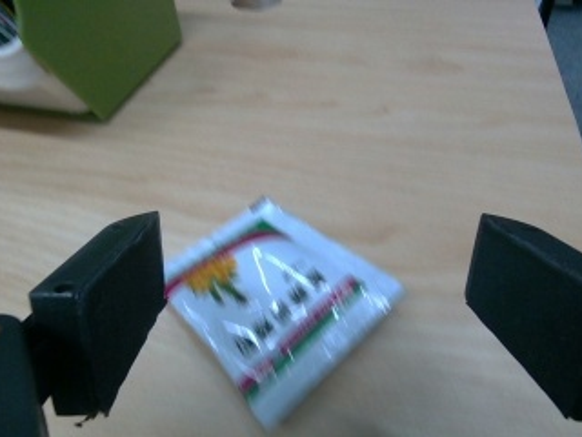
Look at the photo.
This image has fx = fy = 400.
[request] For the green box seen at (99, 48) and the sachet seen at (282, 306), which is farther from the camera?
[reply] green box
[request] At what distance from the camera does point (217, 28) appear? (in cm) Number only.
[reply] 34.3
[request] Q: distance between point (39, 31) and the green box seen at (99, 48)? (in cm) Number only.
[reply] 4.2
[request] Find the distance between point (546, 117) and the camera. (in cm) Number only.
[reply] 24.0
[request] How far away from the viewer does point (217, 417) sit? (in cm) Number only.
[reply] 13.3
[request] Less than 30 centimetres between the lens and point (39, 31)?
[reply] Yep
